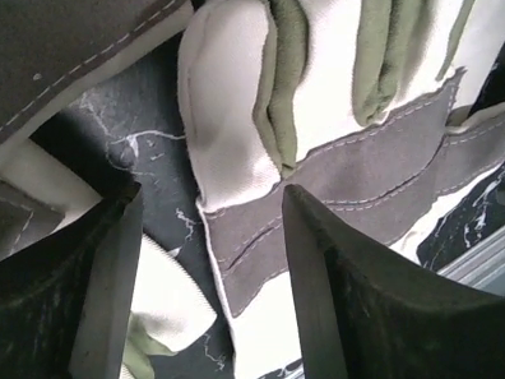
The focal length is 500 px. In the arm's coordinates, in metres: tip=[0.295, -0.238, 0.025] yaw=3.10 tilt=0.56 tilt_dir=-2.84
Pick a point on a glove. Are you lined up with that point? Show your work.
Glove: at (322, 91)
Spot straight below the gripper: (209, 189)
Error right in the picture ≈ 0.037 m
Error up in the picture ≈ 0.024 m
Picture right, in the arm's axes = (cos(yaw), sin(yaw)) = (cos(3.10), sin(3.10)) = (-0.999, 0.042)
Picture up, in the arm's axes = (-sin(yaw), cos(yaw)) = (-0.042, -0.999)
Move = error right * picture right + error up * picture up = 0.037 * (-0.999, 0.042) + 0.024 * (-0.042, -0.999) = (-0.038, -0.022) m
New position = tip + move = (0.295, -0.238) + (-0.038, -0.022) = (0.257, -0.260) m
Length of the move = sqrt((-0.038)^2 + (-0.022)^2) = 0.044 m
Lined up (within 0.02 m)? 0.044 >= 0.02, so no
